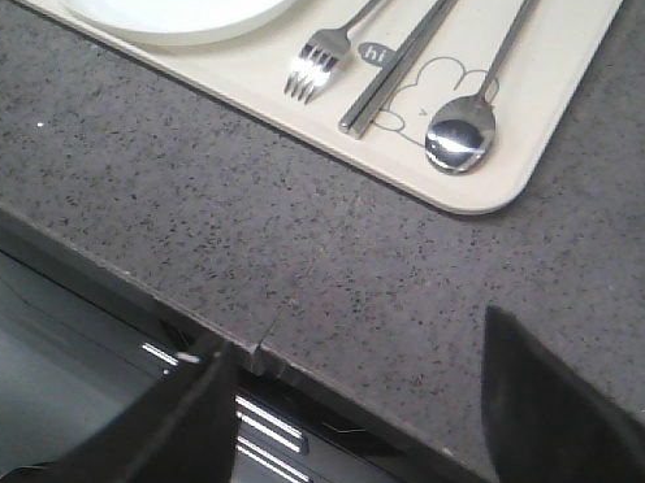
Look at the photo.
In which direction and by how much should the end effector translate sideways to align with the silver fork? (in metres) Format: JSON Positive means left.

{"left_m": 0.028}

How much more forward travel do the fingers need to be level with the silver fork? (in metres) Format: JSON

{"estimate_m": 0.282}

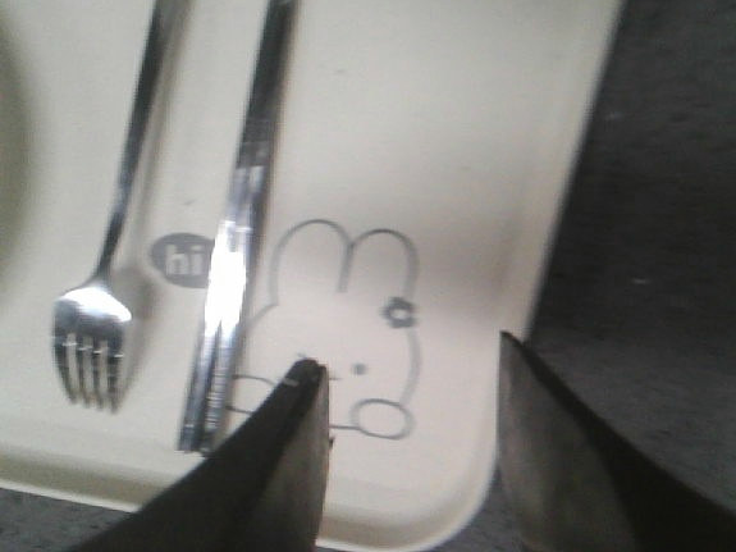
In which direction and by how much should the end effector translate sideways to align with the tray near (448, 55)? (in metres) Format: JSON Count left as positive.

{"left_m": -0.010}

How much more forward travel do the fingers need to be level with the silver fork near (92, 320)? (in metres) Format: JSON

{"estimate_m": 0.077}

